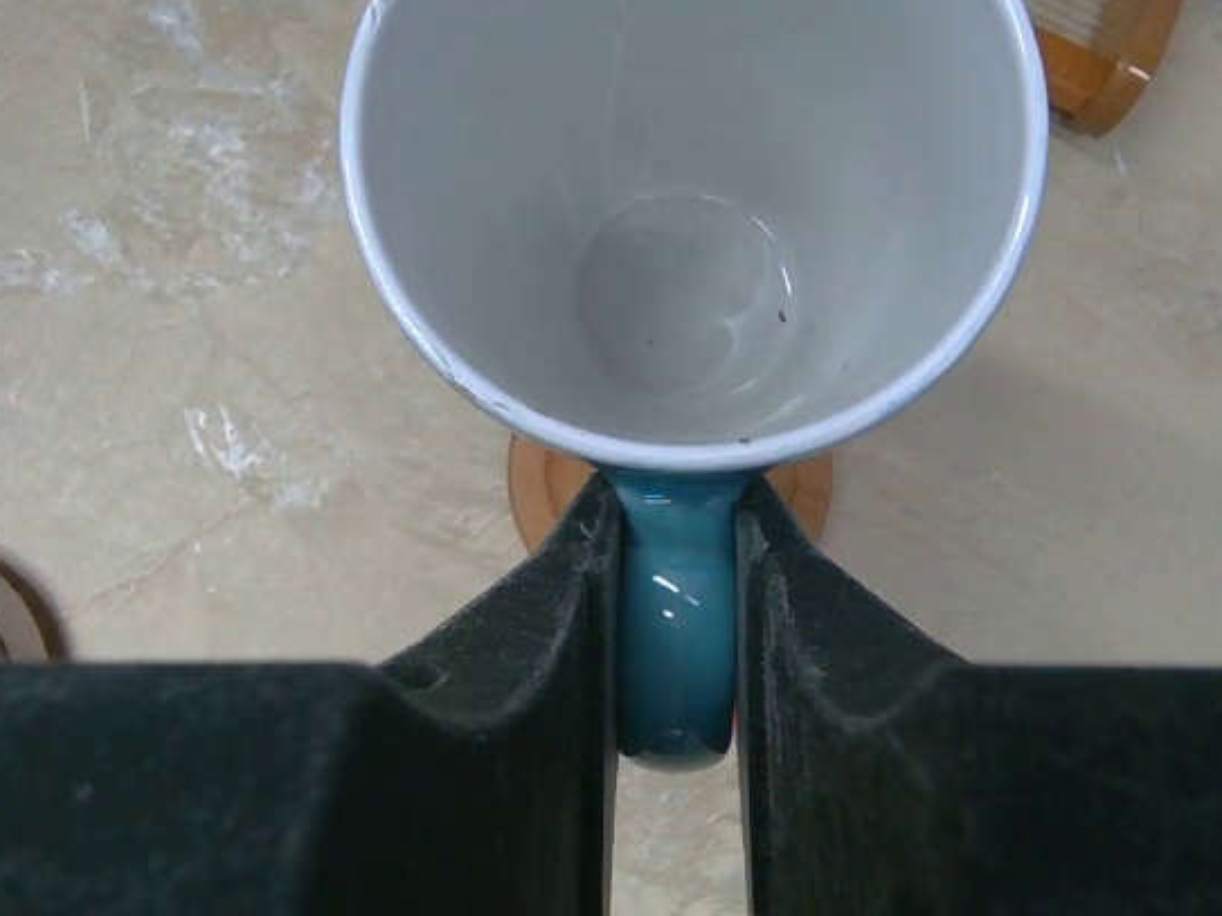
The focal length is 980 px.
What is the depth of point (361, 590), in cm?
26.2
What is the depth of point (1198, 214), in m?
0.311
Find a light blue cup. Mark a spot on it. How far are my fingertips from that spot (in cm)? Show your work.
Where the fingertips would meet: at (678, 492), depth ≈ 15.0 cm
Light blue cup: at (694, 115), depth ≈ 16.3 cm
Forward = object depth − fingertip depth = 16.3 − 15.0 = 1.3 cm
Right of the fingertips ≈ 0.3 cm
Down from the fingertips ≈ -6.1 cm
Distance = √(forward² + right² + down²) = √(1.3² + 0.3² + (-6.1)²) = 6.2 cm
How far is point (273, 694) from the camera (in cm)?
3.4
